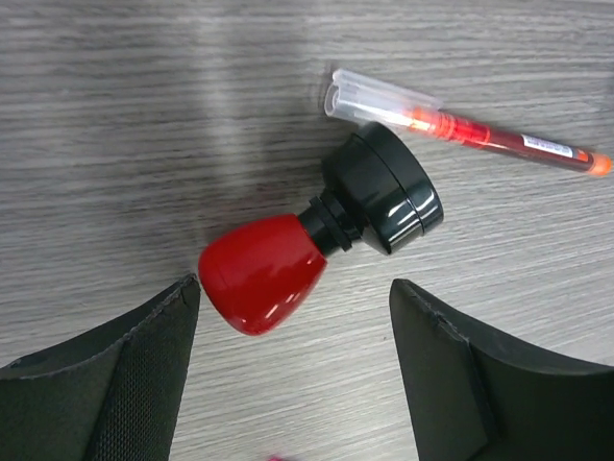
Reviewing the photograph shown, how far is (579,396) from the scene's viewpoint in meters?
0.051

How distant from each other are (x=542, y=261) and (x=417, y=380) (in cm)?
13.7

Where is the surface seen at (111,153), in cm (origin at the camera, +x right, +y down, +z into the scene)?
(-6.0, -2.3, 12.4)

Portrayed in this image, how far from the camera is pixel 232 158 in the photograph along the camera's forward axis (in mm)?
137

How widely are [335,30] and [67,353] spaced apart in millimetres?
115

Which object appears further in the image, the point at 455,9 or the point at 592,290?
the point at 592,290

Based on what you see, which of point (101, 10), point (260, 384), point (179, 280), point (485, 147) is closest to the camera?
point (101, 10)

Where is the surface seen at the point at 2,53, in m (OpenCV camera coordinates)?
(-0.079, -0.046, 0.105)

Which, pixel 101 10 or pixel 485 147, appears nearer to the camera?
pixel 101 10

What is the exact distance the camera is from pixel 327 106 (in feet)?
0.456

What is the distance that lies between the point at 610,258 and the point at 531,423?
22.0 centimetres

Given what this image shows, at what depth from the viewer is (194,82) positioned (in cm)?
12.3

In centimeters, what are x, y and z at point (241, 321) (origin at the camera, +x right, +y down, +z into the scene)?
(-2.1, 2.9, 13.0)

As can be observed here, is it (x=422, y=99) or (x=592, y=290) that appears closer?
(x=422, y=99)

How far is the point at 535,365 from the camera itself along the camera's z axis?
6.8 cm

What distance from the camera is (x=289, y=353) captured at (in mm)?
184

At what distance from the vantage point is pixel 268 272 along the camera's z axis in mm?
126

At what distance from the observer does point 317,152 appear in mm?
146

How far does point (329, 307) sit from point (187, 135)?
0.310 feet

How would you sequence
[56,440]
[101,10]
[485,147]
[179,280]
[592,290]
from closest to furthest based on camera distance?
[56,440], [101,10], [179,280], [485,147], [592,290]

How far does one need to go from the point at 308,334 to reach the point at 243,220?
0.065 metres

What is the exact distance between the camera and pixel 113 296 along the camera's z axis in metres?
0.145

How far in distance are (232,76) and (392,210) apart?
0.064m
